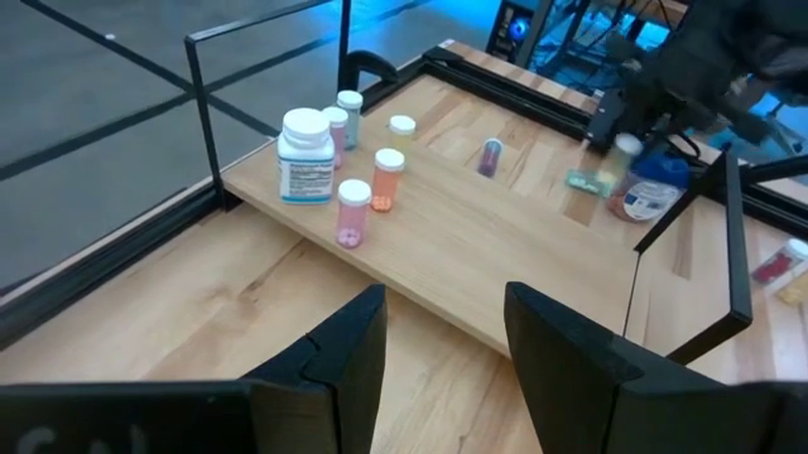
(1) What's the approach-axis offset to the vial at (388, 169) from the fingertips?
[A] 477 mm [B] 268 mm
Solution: B
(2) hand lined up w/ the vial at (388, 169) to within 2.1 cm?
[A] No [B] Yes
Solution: A
